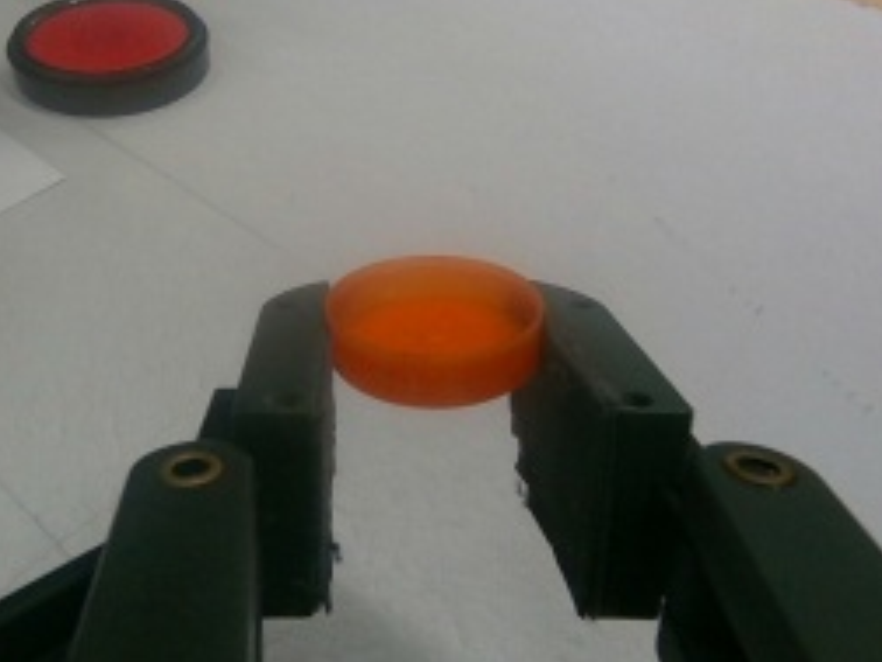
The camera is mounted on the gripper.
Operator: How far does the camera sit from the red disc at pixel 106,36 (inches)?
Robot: I'd estimate 10.5 in.
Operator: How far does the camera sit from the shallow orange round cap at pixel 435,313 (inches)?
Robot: I'd estimate 3.6 in.
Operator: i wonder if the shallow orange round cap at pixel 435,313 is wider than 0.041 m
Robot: no
